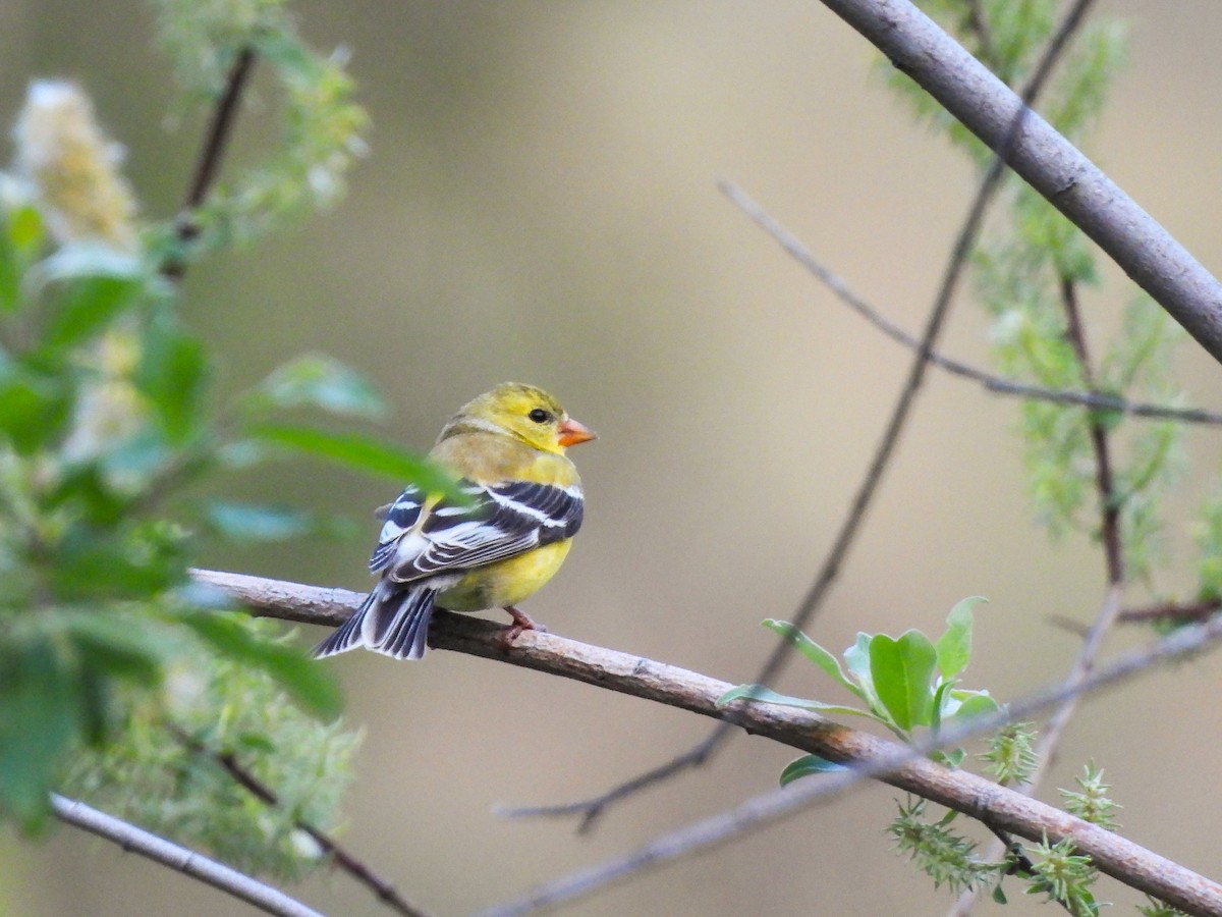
The american goldfinch lies at roughly 67 cm from the camera.
The distance from the camera to the spot at pixel [410, 557] comes out to 65 cm.
Of the spot at pixel [20, 785] and the spot at pixel [487, 426], the lower depth value goes to the spot at pixel [20, 785].
Measured from the camera, the spot at pixel [36, 778] is 34 cm away.
A straight line from the spot at pixel [487, 426] to the spot at pixel [410, 557] would be 16 cm long.
